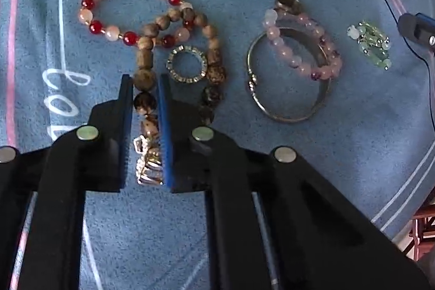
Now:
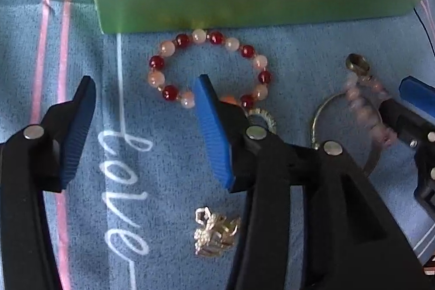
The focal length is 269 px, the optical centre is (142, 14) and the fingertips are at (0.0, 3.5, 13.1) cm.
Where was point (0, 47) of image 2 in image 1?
out of view
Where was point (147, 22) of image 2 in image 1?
out of view
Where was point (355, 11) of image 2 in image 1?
out of view
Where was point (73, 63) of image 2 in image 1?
[21, 15]
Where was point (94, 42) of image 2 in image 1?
out of view
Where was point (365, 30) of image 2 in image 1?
out of view
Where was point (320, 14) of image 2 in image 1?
out of view
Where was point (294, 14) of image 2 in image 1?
out of view
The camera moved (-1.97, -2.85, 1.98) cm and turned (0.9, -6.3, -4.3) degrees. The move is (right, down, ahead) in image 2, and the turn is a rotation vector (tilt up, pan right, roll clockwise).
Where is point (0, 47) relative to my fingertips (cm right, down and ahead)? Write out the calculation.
Match in image 1: out of view, so can't triangulate
Estimated depth ≈ 14.5 cm
Right of the camera ≈ -8.6 cm
Down from the camera ≈ 2.0 cm
From the fingertips = (right, down, depth) - fingertips = (-8.6, 2.0, 14.5) - (0.0, 3.5, 13.1) = (-8.6, -1.5, 1.4) cm
Is that point where the fingertips would close? no
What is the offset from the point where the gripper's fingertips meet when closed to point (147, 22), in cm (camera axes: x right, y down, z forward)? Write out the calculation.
Match in image 1: out of view, so can't triangulate
Estimated depth ≈ 14.0 cm
Right of the camera = (x - centre x) * depth / focal length = (147 - 142) * 14.0 / 269 = 0.3 cm
Down from the camera = (y - centre y) * depth / focal length = (22 - 14) * 14.0 / 269 = 0.4 cm
From the fingertips = (right, down, depth) - fingertips = (0.3, 0.4, 14.0) - (0.0, 3.5, 13.1) = (0.3, -3.1, 0.9) cm
Is that point where the fingertips would close? no
